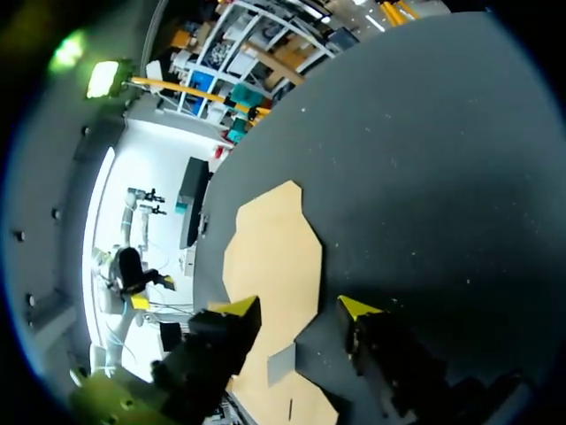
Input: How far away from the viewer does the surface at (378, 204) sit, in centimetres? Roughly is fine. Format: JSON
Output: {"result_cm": 13}
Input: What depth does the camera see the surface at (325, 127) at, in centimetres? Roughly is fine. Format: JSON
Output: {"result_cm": 20}
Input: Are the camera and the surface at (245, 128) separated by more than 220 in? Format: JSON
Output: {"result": false}
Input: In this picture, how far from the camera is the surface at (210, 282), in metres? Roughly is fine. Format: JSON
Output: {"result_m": 0.46}
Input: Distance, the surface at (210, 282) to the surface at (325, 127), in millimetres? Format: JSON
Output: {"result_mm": 462}
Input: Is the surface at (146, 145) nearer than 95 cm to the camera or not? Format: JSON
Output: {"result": false}
